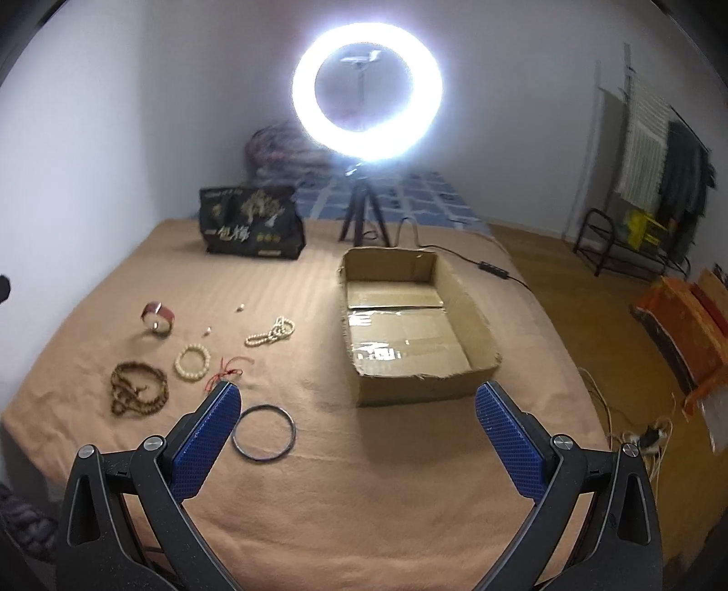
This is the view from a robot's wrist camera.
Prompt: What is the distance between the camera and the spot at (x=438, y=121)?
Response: 1383 mm

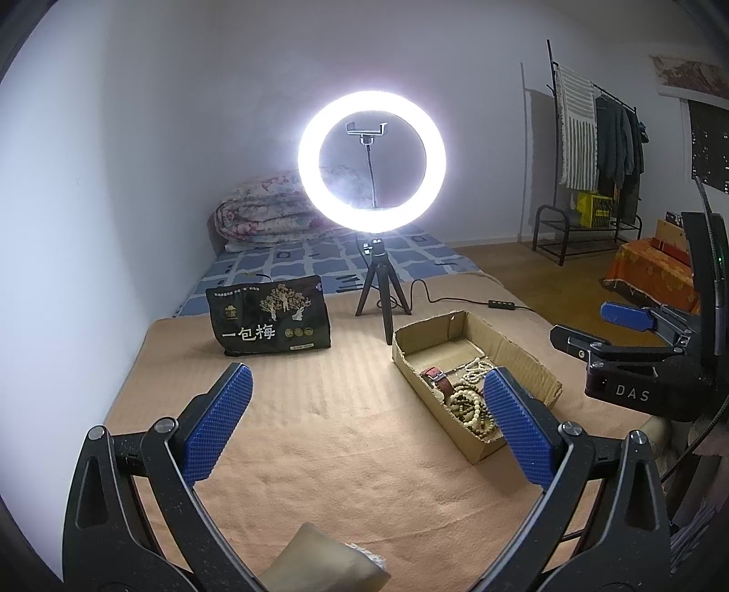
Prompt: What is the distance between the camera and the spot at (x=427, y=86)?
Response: 1446 mm

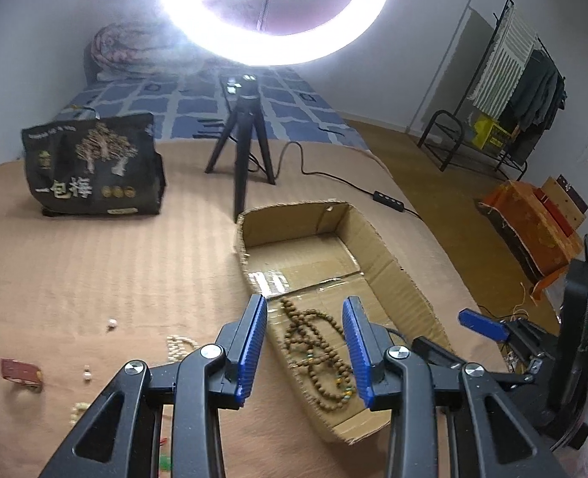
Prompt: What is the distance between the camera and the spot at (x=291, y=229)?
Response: 351 mm

